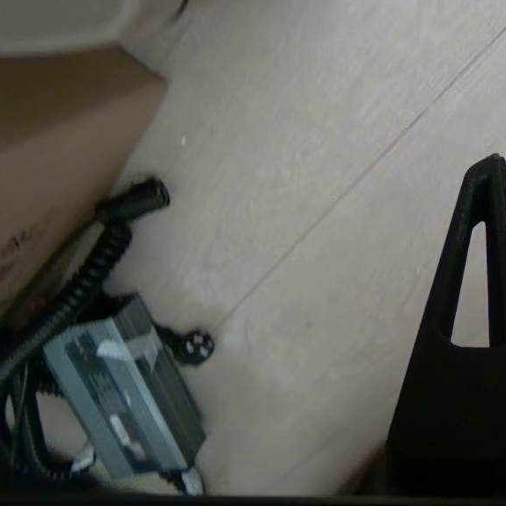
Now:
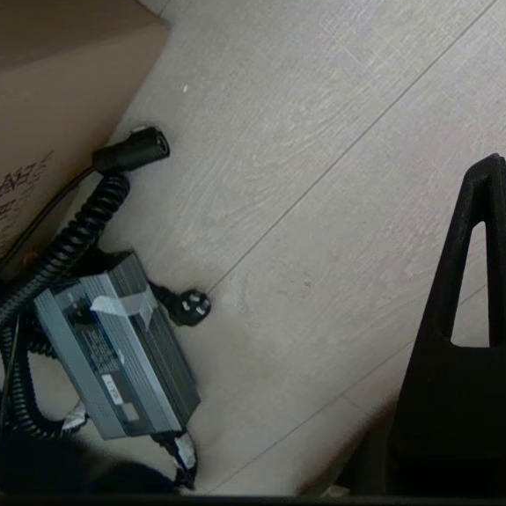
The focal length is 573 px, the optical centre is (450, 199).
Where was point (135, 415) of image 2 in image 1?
[143, 454]
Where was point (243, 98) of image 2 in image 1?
[240, 147]
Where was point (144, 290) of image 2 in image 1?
[149, 332]
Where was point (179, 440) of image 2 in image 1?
[187, 475]
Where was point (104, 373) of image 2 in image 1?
[111, 414]
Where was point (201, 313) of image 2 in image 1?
[204, 354]
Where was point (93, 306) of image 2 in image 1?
[99, 351]
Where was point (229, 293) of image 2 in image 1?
[231, 333]
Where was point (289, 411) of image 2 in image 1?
[293, 445]
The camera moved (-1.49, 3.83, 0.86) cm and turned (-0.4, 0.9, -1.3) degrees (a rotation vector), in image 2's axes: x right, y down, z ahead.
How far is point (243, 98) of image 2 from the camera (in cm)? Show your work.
In image 1: (240, 147)
Lens distortion: small
Corrected for the turn = (240, 147) rotated by (0.4, -0.9, 1.3) degrees = (231, 138)
Shift in y = 138 - 98 = 40 px
Pixels from centre = 138 - 199 = -61 px
Depth = (focal length · move down - pixels from centre · move ahead) / shift = (573 · 3.83 - (-61) · 0.86) / 40 = (2194.59 - (-52.46)) / 40 = 2247.05 / 40 = 56.2 cm
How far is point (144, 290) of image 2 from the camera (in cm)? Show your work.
In image 1: (149, 332)
Lens distortion: small
Corrected for the turn = (149, 332) rotated by (0.4, -0.9, 1.3) degrees = (135, 322)
Shift in y = 322 - 290 = 32 px
Pixels from centre = 322 - 199 = 123 px
Depth = (focal length · move down - pixels from centre · move ahead) / shift = (573 · 3.83 - 123 · 0.86) / 32 = (2194.59 - 105.78) / 32 = 2088.81 / 32 = 65.3 cm
